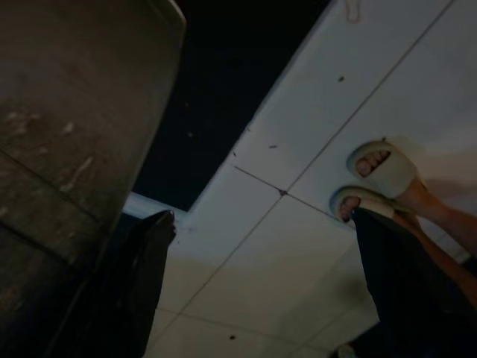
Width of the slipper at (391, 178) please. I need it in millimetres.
96 millimetres.
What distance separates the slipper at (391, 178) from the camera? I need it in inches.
27.1 inches.
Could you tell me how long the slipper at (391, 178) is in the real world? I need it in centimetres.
13.8 centimetres.
